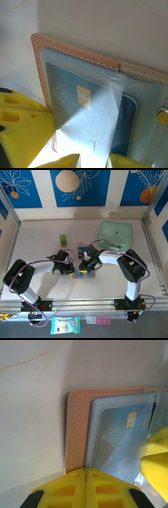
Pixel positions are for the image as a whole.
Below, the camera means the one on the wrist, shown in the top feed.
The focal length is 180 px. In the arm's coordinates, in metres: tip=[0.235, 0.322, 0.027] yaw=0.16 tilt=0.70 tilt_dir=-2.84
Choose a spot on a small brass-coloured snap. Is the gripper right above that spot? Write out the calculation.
Small brass-coloured snap: at (165, 116)
Spot straight below the gripper: (101, 155)
Gap right in the image: about 0.027 m
Gap up in the image: about 0.039 m
Image right, in the arm's axes = (cos(yaw), sin(yaw)) = (cos(0.16), sin(0.16)) = (0.987, 0.159)
Image up, in the arm's axes = (-sin(yaw), cos(yaw)) = (-0.159, 0.987)
Move = gap right * image right + gap up * image up = 0.027 * (0.987, 0.159) + 0.039 * (-0.159, 0.987) = (0.020, 0.043) m
Goal = tip + move = (0.235, 0.322) + (0.020, 0.043) = (0.255, 0.365) m
Length of the move = sqrt(0.020^2 + 0.043^2) = 0.047 m
Lined up (within 0.02 m)? 0.047 >= 0.02, so no
